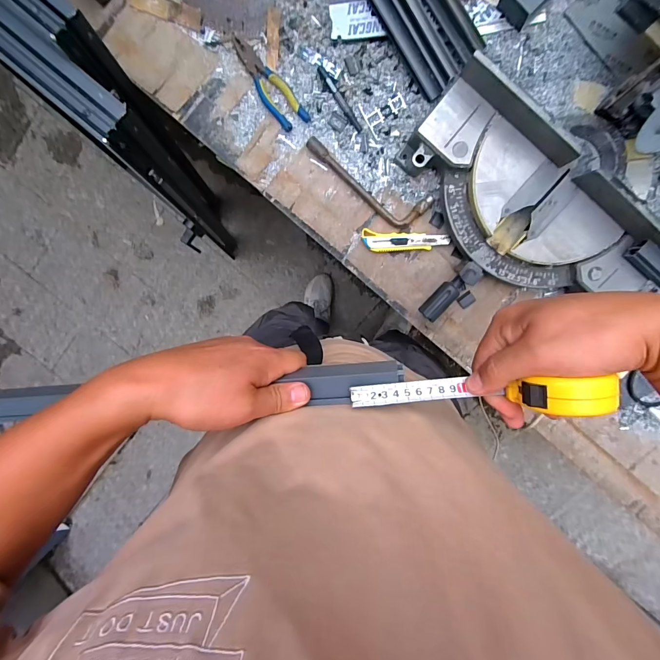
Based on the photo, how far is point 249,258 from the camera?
1416mm

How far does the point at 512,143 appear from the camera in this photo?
0.594 metres

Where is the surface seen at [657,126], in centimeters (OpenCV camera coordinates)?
(39.3, -24.4, 42.9)

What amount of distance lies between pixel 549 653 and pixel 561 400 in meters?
0.150

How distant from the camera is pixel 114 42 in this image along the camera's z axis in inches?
26.08

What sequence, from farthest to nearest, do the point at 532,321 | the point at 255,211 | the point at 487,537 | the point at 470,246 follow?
the point at 255,211
the point at 470,246
the point at 532,321
the point at 487,537

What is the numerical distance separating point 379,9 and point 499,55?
0.227m

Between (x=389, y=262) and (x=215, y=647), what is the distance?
0.640 metres

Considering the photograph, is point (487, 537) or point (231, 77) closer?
point (487, 537)

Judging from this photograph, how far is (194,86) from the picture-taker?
0.677m

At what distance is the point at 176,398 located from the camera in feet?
0.885

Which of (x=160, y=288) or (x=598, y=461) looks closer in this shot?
(x=598, y=461)

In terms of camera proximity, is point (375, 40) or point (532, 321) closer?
point (532, 321)

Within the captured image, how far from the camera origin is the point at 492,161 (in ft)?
1.962

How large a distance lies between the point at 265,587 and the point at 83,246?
1.634m

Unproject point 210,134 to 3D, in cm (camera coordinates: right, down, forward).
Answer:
(-22.9, -37.6, 68.6)

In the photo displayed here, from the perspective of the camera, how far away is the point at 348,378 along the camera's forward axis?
1.056 ft

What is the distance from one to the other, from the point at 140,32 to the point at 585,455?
122.3cm

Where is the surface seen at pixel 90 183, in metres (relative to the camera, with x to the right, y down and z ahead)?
(-0.930, -0.568, 1.387)

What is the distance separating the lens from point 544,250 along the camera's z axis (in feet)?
2.035

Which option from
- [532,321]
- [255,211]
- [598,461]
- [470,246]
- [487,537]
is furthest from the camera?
[255,211]

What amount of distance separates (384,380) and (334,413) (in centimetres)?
5.3

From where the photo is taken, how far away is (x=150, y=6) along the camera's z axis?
0.665m
